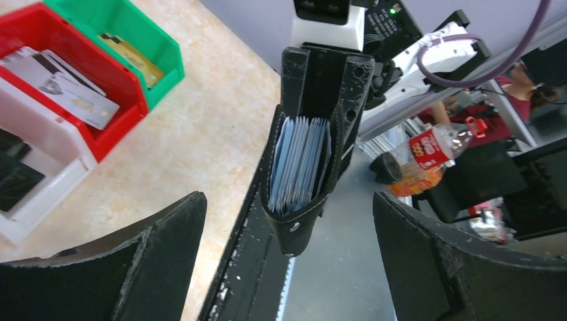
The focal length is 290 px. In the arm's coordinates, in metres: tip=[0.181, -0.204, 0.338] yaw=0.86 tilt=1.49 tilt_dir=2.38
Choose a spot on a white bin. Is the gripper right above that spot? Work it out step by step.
White bin: at (59, 157)
Spot straight below the gripper: (288, 198)
Offset right in the picture ≈ -0.133 m
Offset up in the picture ≈ 0.142 m
Picture right, in the arm's axes = (cos(yaw), sin(yaw)) = (cos(0.86), sin(0.86)) = (0.652, 0.758)
Picture up, in the arm's axes = (-sin(yaw), cos(yaw)) = (-0.758, 0.652)
Move = offset right · picture right + offset up · picture up = -0.133 · (0.652, 0.758) + 0.142 · (-0.758, 0.652) = (-0.194, -0.008) m
New position = tip + move = (0.181, -0.204) + (-0.194, -0.008) = (-0.013, -0.212) m
Length of the move = √((-0.194)² + (-0.008)²) = 0.194 m
Lined up (within 0.02 m)? 0.194 ≥ 0.02, so no
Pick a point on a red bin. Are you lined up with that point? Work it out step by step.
Red bin: at (34, 28)
Spot straight below the gripper: (288, 198)
Offset right in the picture ≈ -0.219 m
Offset up in the picture ≈ 0.285 m
Picture right, in the arm's axes = (cos(yaw), sin(yaw)) = (cos(0.86), sin(0.86)) = (0.652, 0.758)
Picture up, in the arm's axes = (-sin(yaw), cos(yaw)) = (-0.758, 0.652)
Move = offset right · picture right + offset up · picture up = -0.219 · (0.652, 0.758) + 0.285 · (-0.758, 0.652) = (-0.359, 0.020) m
New position = tip + move = (0.181, -0.204) + (-0.359, 0.020) = (-0.178, -0.184) m
Length of the move = √((-0.359)² + 0.020²) = 0.360 m
Lined up (within 0.02 m)? 0.360 ≥ 0.02, so no
